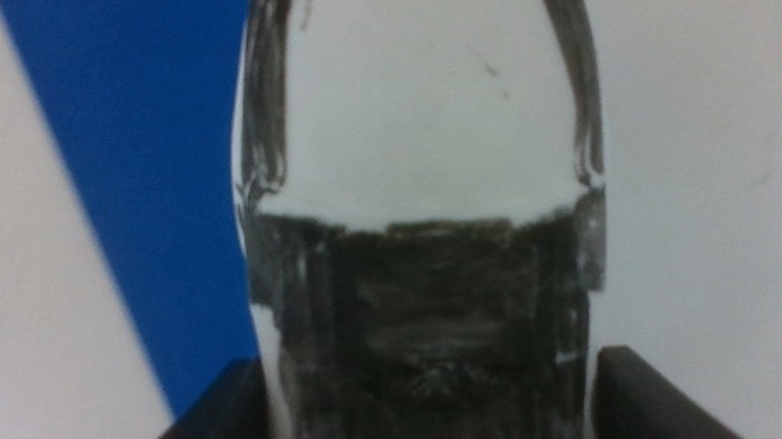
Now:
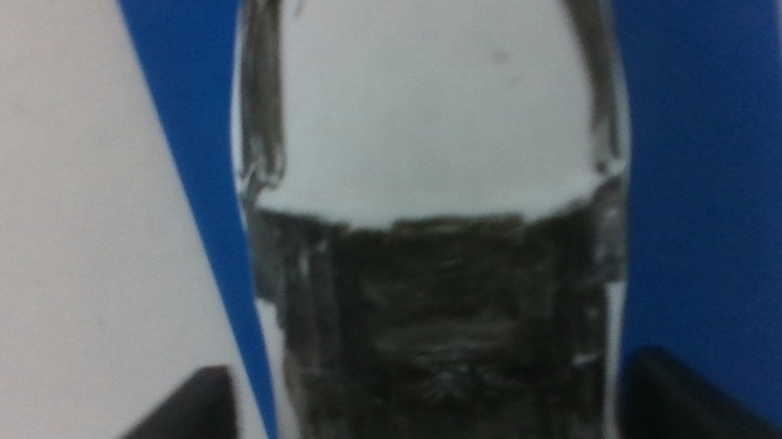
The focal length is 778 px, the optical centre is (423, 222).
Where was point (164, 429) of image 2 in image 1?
on the gripper
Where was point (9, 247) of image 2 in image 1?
out of view
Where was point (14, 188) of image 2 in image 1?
out of view
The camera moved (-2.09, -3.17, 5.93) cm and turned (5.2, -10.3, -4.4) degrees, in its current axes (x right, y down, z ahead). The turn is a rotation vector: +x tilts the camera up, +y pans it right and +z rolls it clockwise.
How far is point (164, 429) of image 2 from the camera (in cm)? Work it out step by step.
In image 1: it moves with the camera, so can't triangulate
Estimated depth: about 9.5 cm
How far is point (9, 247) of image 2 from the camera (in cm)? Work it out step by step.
In image 1: out of view, so can't triangulate
Estimated depth: about 12.5 cm
